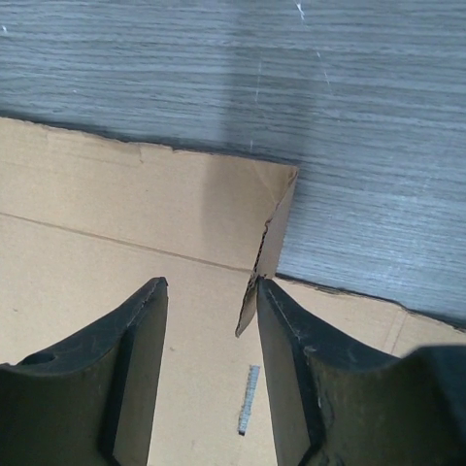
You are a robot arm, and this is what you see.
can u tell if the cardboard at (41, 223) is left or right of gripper left
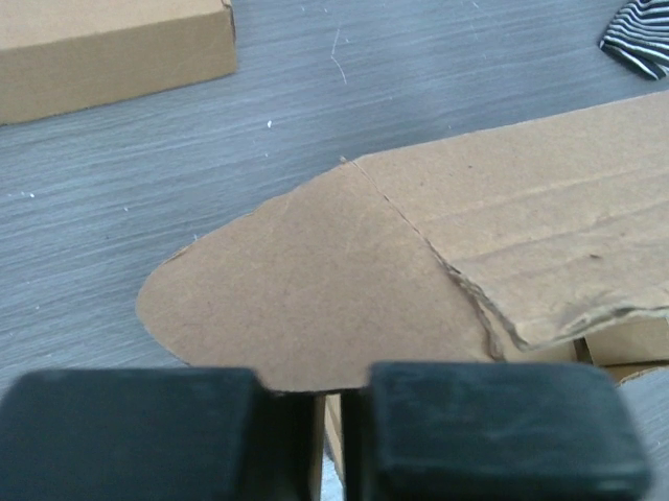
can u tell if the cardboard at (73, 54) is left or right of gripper left
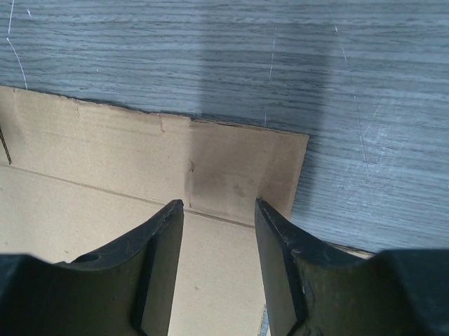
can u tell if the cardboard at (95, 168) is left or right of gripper left
